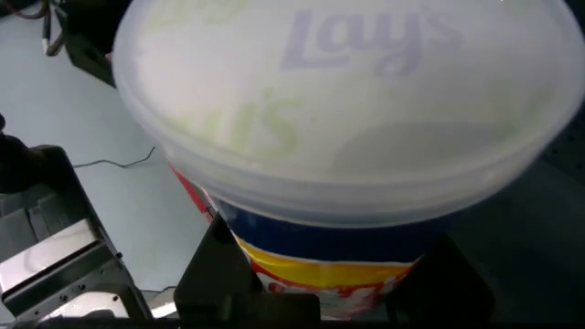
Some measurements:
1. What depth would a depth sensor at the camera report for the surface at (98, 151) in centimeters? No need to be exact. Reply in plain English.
Close to 151 centimetres.
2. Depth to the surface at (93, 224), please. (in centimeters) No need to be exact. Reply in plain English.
Somewhere near 50 centimetres.
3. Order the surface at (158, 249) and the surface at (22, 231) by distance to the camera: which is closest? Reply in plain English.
Going with the surface at (22, 231).
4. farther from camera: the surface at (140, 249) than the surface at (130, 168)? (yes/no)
No
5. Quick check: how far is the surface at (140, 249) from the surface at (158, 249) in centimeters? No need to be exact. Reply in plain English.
It comes to 8 centimetres.
